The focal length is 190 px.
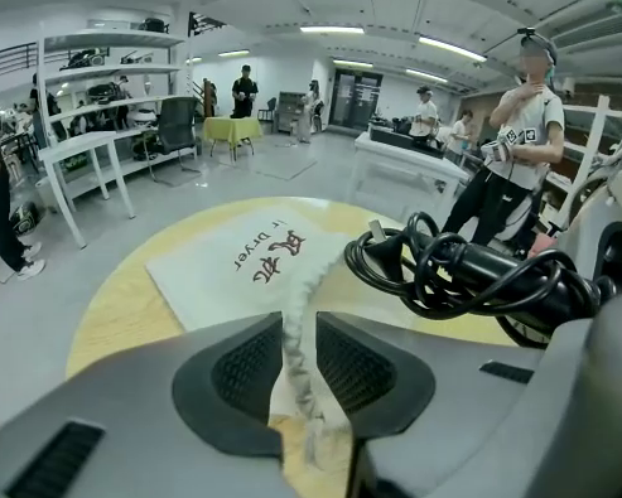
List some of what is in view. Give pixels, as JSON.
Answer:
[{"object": "bag", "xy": [246, 264]}]

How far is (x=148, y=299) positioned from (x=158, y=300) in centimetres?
1.4

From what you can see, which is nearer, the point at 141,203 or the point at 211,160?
the point at 141,203

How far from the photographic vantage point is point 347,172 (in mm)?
3190

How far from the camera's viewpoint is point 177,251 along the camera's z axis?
0.810 ft

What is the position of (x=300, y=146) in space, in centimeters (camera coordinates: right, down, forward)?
(-21.9, -242.4, 412.3)

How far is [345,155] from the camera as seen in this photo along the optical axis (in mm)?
4106

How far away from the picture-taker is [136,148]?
1.841 metres

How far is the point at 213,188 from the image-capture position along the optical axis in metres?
1.984

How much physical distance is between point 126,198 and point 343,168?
3238 millimetres

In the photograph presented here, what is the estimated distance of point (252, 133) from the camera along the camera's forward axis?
285.9 cm

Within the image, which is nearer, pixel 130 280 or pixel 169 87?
pixel 130 280

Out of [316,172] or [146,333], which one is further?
[316,172]

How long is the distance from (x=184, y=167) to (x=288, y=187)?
5.460ft

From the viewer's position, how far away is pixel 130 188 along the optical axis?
1.688 metres

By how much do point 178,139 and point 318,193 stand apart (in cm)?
183.9

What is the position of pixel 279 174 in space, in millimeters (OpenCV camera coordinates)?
(-452, -1075, 2592)

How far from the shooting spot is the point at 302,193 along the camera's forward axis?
2.250 meters
